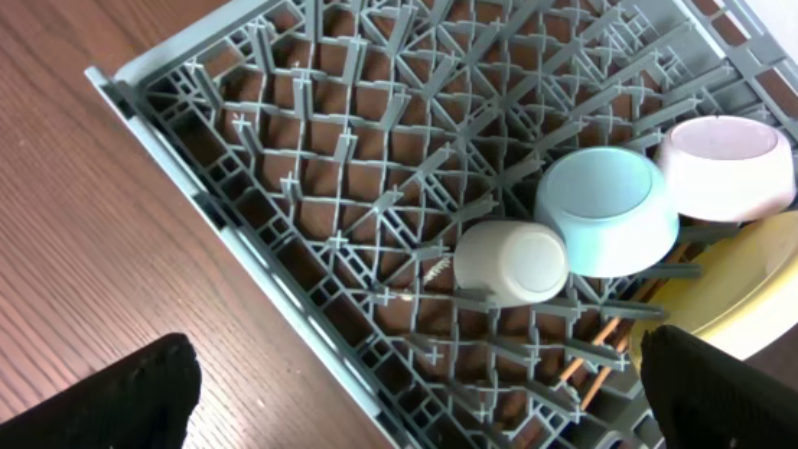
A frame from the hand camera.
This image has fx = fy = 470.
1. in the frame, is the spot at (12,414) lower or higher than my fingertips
lower
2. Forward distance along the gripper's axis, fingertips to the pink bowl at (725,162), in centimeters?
about 28.9 cm
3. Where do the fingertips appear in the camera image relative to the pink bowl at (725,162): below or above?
below
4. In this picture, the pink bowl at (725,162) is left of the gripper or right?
right
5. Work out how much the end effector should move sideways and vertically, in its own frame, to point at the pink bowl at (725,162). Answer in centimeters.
right by 26.1 cm; down by 7.9 cm
